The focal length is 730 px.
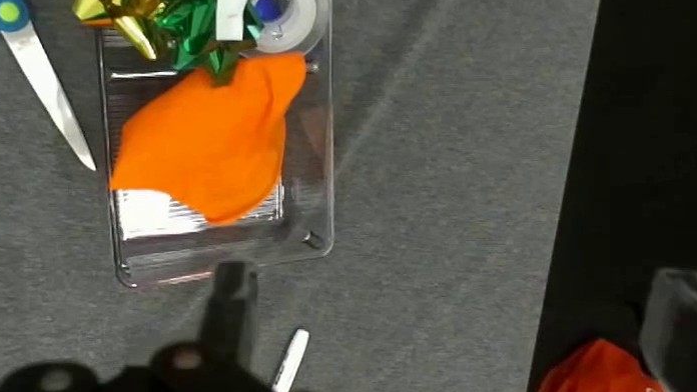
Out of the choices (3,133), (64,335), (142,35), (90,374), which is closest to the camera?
(90,374)

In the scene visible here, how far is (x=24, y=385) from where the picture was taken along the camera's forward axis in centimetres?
10.4

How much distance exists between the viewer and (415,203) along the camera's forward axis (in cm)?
52.7

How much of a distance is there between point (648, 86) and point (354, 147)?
0.606 metres

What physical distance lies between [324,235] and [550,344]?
112.4cm

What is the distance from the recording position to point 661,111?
97.7 cm

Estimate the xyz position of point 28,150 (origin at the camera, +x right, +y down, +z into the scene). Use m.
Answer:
(-0.178, -0.025, 0.403)

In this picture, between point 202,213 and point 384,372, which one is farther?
point 384,372

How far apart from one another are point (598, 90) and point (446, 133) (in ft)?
1.524

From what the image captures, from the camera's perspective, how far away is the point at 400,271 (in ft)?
1.746

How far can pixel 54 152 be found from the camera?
0.410 metres

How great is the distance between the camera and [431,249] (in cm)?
54.0

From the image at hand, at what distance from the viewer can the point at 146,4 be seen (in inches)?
13.24

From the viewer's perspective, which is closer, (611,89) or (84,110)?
(84,110)

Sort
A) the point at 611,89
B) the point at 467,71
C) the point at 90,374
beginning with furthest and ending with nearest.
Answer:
the point at 611,89
the point at 467,71
the point at 90,374

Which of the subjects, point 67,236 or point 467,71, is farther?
point 467,71

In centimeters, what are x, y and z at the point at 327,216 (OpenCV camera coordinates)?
(-1.3, 1.3, 46.8)

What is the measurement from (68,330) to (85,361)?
0.076 ft

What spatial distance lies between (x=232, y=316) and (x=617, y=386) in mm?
1467

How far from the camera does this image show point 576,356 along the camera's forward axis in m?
1.507

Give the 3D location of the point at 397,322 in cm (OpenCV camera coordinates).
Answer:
(3.5, 9.3, 53.9)

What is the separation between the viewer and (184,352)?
0.114m

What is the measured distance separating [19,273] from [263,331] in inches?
6.28
